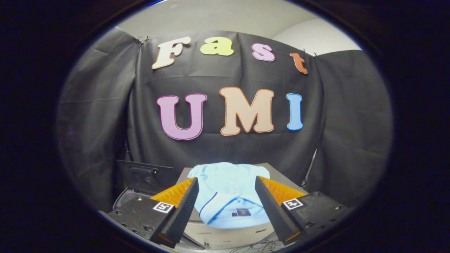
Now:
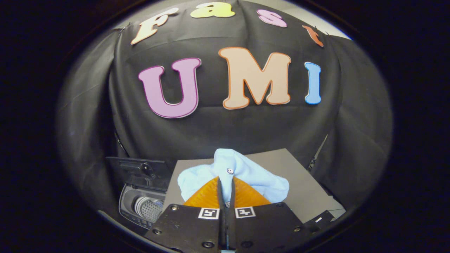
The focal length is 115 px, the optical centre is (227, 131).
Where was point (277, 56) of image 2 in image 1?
[263, 92]
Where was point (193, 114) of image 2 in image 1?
[197, 138]
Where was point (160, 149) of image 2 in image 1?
[164, 164]
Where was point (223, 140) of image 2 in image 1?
[219, 160]
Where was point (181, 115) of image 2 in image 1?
[187, 138]
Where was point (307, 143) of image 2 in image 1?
[293, 163]
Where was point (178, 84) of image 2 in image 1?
[188, 113]
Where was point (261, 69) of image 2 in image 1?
[250, 104]
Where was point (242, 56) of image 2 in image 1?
[236, 95]
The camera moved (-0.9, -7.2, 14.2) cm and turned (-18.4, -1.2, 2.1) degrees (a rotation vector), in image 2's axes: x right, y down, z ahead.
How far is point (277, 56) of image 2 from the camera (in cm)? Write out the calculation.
In image 1: (263, 92)
Lens distortion: too large to triangulate
Estimated depth ≈ 36.8 cm
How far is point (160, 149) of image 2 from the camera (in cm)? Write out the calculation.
In image 1: (164, 164)
Lens distortion: too large to triangulate
Estimated depth ≈ 59.5 cm
